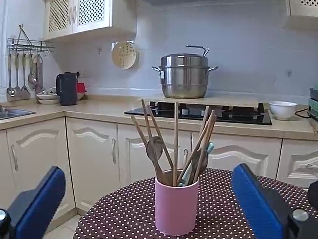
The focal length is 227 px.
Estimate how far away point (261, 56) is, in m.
1.302
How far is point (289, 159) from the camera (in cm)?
79.8
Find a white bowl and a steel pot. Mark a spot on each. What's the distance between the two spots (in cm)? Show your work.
White bowl: pixel (283, 110), depth: about 94.7 cm
Steel pot: pixel (184, 75), depth: about 120.0 cm
Offset across the image: about 48.7 cm
Depth offset = 120.0 - 94.7 = 25.3 cm
Distance = sqrt(offset across the image^2 + depth offset^2) = sqrt(48.7^2 + 25.3^2) = 54.9 cm
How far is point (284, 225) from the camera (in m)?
0.068
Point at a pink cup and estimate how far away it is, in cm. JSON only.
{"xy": [176, 207], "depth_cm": 36.8}
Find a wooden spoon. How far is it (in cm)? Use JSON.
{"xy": [154, 147], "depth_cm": 41.1}
